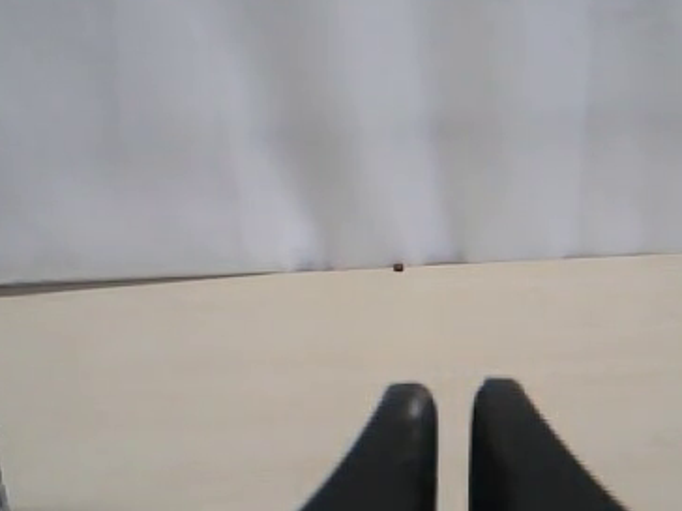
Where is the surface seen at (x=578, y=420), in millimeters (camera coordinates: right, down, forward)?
(133, 93, 513)

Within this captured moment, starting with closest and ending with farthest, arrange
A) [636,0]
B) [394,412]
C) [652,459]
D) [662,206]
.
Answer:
[394,412]
[652,459]
[636,0]
[662,206]

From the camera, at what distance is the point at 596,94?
65.7 centimetres

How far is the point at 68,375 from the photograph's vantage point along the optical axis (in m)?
0.61

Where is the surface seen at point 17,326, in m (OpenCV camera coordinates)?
(-0.228, 0.050, 0.683)

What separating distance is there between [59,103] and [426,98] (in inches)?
10.33

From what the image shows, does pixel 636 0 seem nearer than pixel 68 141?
Yes

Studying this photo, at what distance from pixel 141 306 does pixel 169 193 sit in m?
0.09

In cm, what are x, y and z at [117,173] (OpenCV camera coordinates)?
(-16.5, -6.1, 70.3)

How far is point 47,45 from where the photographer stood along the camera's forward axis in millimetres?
663

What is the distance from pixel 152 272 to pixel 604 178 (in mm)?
357

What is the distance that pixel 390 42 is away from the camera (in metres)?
0.65

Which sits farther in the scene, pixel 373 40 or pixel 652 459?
pixel 373 40

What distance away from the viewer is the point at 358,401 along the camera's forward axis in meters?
0.55

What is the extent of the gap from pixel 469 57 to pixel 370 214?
0.14 metres

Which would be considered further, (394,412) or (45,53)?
(45,53)

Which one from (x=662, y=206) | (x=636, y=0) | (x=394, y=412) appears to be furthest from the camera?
(x=662, y=206)

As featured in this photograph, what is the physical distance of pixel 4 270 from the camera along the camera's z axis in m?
0.74

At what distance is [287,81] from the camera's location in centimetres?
66.5

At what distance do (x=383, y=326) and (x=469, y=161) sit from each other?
146 mm

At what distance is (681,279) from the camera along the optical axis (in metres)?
0.66

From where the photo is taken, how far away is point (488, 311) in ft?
2.11

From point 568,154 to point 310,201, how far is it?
199 millimetres
